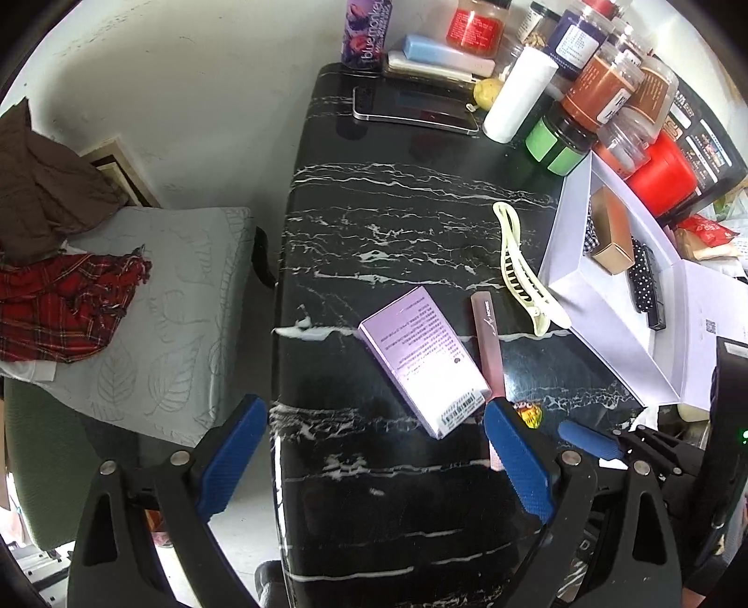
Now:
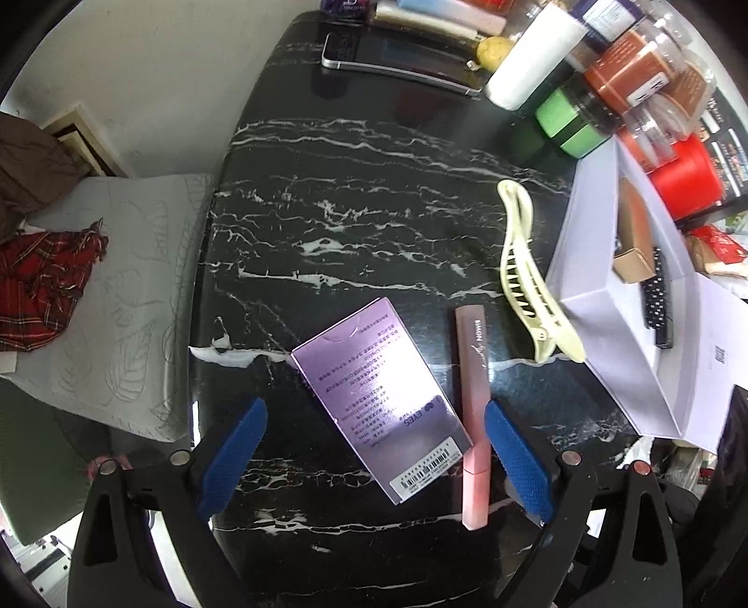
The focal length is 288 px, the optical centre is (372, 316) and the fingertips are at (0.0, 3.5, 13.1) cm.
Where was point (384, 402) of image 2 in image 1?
[426, 357]
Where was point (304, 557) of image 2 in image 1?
[363, 502]
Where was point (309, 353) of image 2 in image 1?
[372, 323]
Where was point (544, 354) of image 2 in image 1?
[541, 329]
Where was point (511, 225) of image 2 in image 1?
[505, 234]
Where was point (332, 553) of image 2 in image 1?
[385, 496]
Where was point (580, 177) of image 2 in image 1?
[564, 192]
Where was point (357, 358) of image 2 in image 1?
[406, 326]
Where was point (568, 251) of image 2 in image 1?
[554, 251]
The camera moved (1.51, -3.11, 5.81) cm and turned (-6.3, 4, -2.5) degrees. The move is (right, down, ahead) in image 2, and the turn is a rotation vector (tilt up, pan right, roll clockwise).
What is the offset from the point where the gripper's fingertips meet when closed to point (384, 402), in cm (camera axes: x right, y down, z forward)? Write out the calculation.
Match in image 1: (426, 357)
Lens distortion: small
Corrected for the turn = (426, 357) rotated by (6.3, -4, 2.5) degrees = (404, 327)
Disparity in y = 327 - 402 = -75 px
Pixels from centre = 327 - 316 = 11 px
Depth = (focal length * move down - pixels from centre * move ahead) / disparity = (288 * (-3.11) - 11 * 5.81) / (-75) = (-895.68 - 63.91) / (-75) = -959.59 / (-75) = 12.8 cm
Right of the camera ~ 0.5 cm
Down from the camera ~ 4.0 cm
From the fingertips = (right, down, depth) - fingertips = (0.5, 4.0, 12.8) - (0.0, 3.5, 13.1) = (0.5, 0.5, -0.3) cm
If I closed now, would that point be between the fingertips? yes
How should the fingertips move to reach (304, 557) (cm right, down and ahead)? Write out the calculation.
Match in image 1: (363, 502)
Lens distortion: too large to triangulate
Depth by eye ~ 11.6 cm
Right of the camera ~ -3.9 cm
Down from the camera ~ 13.6 cm
From the fingertips = (right, down, depth) - fingertips = (-3.9, 13.6, 11.6) - (0.0, 3.5, 13.1) = (-3.9, 10.1, -1.5) cm
If I closed now, would that point be between the fingertips? no
